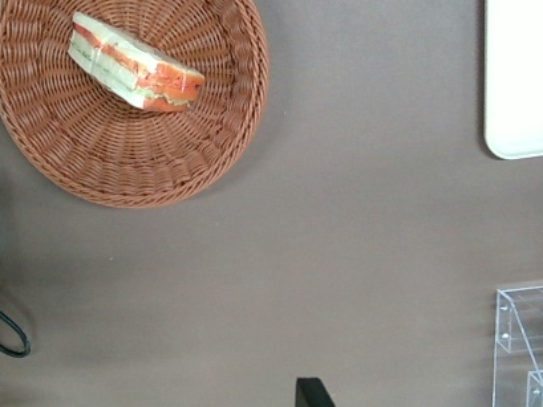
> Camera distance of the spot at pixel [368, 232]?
0.655 meters
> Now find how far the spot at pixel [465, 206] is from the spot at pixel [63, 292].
0.517 meters
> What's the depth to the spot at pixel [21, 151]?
0.588 meters
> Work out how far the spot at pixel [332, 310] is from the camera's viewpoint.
0.679 meters
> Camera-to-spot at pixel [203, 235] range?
0.636 meters
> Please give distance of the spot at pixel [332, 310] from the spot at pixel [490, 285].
0.205 meters
